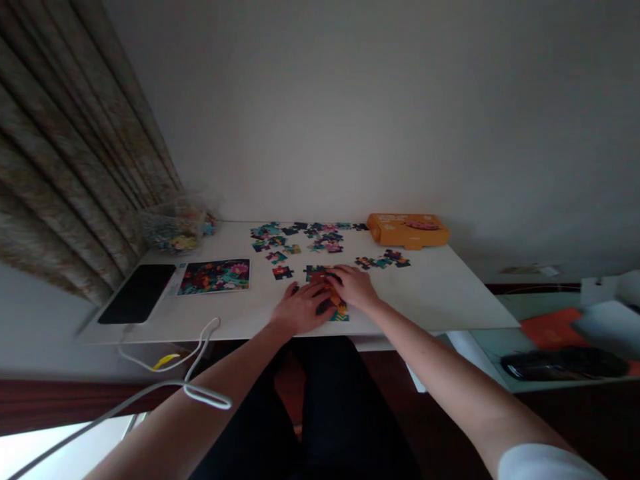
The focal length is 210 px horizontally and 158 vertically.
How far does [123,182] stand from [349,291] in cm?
58.3

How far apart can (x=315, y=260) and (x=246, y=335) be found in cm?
28.3

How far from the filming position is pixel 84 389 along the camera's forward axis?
424 millimetres

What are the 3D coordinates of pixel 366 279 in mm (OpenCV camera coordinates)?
(108, 125, 500)

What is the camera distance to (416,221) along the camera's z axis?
0.694 meters

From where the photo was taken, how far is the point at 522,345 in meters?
0.698

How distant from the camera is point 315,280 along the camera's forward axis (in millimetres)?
518

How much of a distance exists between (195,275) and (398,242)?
582mm

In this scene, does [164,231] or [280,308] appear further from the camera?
[164,231]

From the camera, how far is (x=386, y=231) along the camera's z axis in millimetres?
645

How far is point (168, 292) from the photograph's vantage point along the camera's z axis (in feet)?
1.475

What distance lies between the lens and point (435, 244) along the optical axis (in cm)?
67.4

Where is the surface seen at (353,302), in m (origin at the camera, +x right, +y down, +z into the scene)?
(0.069, 0.174, 0.438)

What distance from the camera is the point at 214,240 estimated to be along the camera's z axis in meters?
0.604

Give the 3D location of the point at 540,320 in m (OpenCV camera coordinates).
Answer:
(0.739, 0.361, 0.734)

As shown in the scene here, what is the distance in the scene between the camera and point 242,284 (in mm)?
488

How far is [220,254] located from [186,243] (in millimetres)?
92

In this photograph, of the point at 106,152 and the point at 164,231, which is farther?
the point at 164,231

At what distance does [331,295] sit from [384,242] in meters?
0.287

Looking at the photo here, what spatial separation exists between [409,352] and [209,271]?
47.6 centimetres
